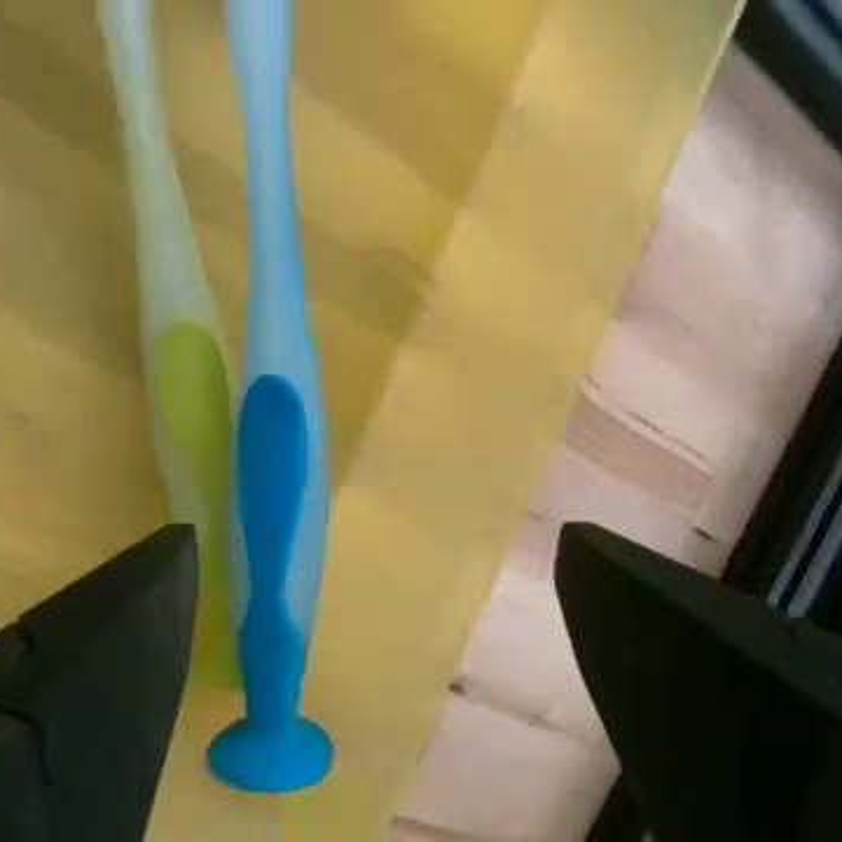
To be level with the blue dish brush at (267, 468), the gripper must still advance 0.06 metres.
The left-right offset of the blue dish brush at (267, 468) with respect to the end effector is 0.02 metres to the left.
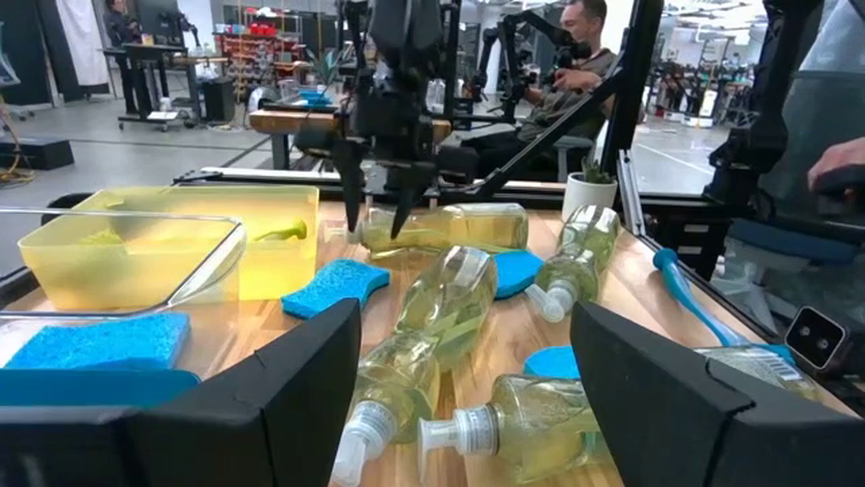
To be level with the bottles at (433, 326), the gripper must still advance 0.23 metres.
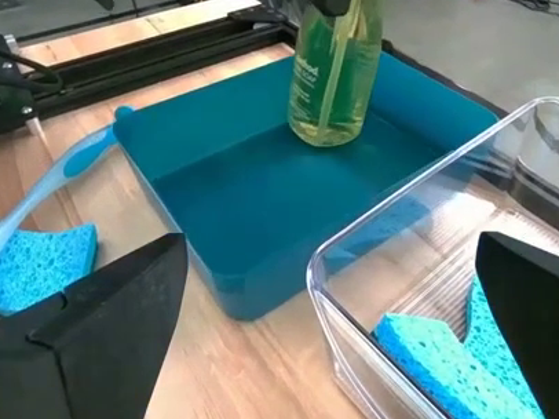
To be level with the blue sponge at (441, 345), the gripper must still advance 0.09 metres.
